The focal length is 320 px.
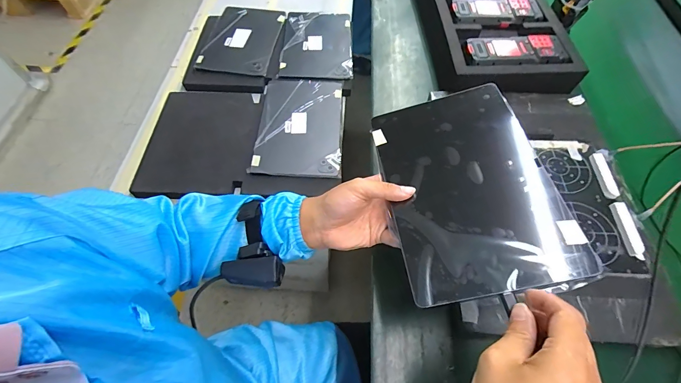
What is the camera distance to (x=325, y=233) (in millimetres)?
380

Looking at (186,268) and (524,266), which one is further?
(186,268)

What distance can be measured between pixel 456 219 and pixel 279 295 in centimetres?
88.3

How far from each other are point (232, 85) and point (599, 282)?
2.399 feet

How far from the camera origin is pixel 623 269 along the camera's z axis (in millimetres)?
394

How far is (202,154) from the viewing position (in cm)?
65.3

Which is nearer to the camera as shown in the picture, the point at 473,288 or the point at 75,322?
the point at 75,322

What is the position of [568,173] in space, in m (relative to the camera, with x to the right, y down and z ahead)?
(0.330, -0.027, 0.465)

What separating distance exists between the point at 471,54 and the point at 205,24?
0.650 meters

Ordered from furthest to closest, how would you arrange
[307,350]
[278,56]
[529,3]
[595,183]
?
1. [278,56]
2. [529,3]
3. [307,350]
4. [595,183]

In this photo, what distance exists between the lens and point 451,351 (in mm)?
378

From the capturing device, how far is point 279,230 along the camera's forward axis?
39.1 cm

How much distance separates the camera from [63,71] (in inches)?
58.82

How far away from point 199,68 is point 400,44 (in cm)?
44.6

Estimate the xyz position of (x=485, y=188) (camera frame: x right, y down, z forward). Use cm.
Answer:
(15.6, -0.3, 34.5)

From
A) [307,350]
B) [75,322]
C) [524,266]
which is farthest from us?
[307,350]

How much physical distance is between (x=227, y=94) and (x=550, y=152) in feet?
2.076

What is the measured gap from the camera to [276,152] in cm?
62.3

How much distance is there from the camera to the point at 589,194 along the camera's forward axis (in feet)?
1.462

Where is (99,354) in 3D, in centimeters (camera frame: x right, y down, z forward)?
(-17.8, 12.0, 23.6)

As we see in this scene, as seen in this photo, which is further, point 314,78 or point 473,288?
point 314,78

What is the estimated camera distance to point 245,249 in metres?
0.385

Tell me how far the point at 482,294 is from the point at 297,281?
72.3cm
